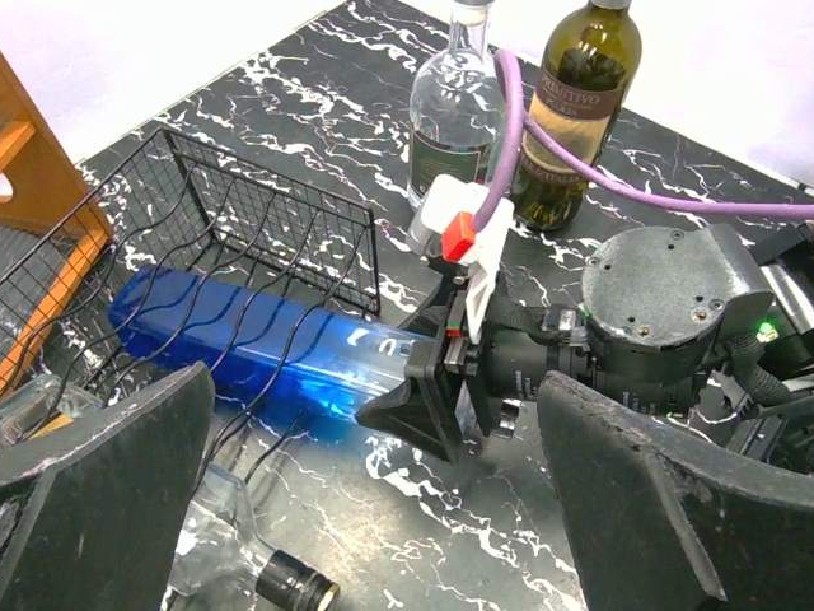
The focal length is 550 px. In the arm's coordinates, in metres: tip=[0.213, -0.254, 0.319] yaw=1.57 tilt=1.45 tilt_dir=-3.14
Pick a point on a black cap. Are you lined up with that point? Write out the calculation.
Black cap: pixel (293, 586)
Where the gripper would land if lowered straight down: (375, 560)
Gap right in the picture ≈ -0.051 m
Gap up in the picture ≈ -0.026 m
Picture right, in the arm's axes = (cos(yaw), sin(yaw)) = (cos(1.57), sin(1.57)) = (0.001, 1.000)
Picture up, in the arm's axes = (-sin(yaw), cos(yaw)) = (-1.000, 0.001)
Move = gap right × picture right + gap up × picture up = -0.051 × (0.001, 1.000) + (-0.026) × (-1.000, 0.001) = (0.026, -0.051) m
Goal = tip + move = (0.213, -0.254) + (0.026, -0.051) = (0.239, -0.305) m
Distance to move = √(0.026² + (-0.051)²) = 0.057 m
Lined up (within 0.02 m)? 0.057 ≥ 0.02, so no
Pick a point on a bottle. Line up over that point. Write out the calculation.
Bottle: pixel (589, 66)
Where the gripper would land if lowered straight down: (375, 560)
Gap right in the picture ≈ 0.160 m
Gap up in the picture ≈ 0.314 m
Picture right, in the arm's axes = (cos(yaw), sin(yaw)) = (cos(1.57), sin(1.57)) = (0.001, 1.000)
Picture up, in the arm's axes = (-sin(yaw), cos(yaw)) = (-1.000, 0.001)
Move = gap right × picture right + gap up × picture up = 0.160 × (0.001, 1.000) + 0.314 × (-1.000, 0.001) = (-0.314, 0.160) m
Goal = tip + move = (0.213, -0.254) + (-0.314, 0.160) = (-0.101, -0.094) m
Distance to move = √((-0.314)² + 0.160²) = 0.352 m
Already lined up (within 0.02 m)? 0.352 ≥ 0.02, so no
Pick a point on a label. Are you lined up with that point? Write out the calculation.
Label: pixel (439, 159)
Where the gripper would land if lowered straight down: (375, 560)
Gap right in the picture ≈ 0.055 m
Gap up in the picture ≈ 0.319 m
Picture right, in the arm's axes = (cos(yaw), sin(yaw)) = (cos(1.57), sin(1.57)) = (0.001, 1.000)
Picture up, in the arm's axes = (-sin(yaw), cos(yaw)) = (-1.000, 0.001)
Move = gap right × picture right + gap up × picture up = 0.055 × (0.001, 1.000) + 0.319 × (-1.000, 0.001) = (-0.319, 0.055) m
Goal = tip + move = (0.213, -0.254) + (-0.319, 0.055) = (-0.106, -0.199) m
Distance to move = √((-0.319)² + 0.055²) = 0.324 m
Lined up (within 0.02 m)? 0.324 ≥ 0.02, so no
